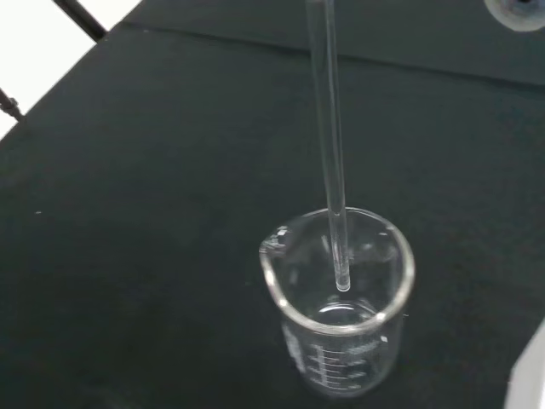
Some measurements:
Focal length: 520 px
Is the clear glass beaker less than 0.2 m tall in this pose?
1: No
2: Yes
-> 2
